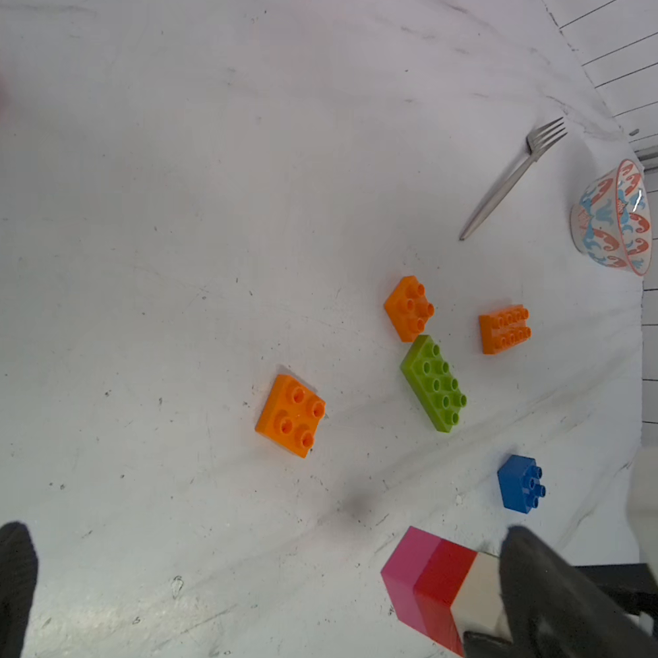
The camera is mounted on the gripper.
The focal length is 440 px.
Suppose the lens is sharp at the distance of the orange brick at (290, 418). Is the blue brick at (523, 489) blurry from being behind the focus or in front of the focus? Behind the focus.
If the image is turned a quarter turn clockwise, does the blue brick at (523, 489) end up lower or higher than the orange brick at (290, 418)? Lower.
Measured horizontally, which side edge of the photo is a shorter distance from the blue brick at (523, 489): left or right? Right.
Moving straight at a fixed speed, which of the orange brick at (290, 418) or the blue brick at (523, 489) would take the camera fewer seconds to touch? The orange brick.
